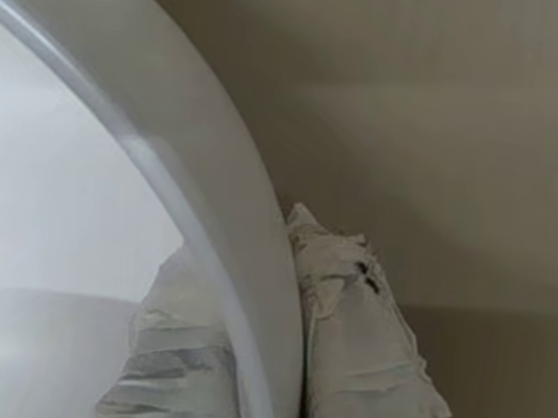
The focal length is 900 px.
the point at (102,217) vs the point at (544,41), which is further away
point at (102,217)

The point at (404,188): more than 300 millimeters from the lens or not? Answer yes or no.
no

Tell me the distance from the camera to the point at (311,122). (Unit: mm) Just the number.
138

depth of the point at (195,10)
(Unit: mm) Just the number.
133

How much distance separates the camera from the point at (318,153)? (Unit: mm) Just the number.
141

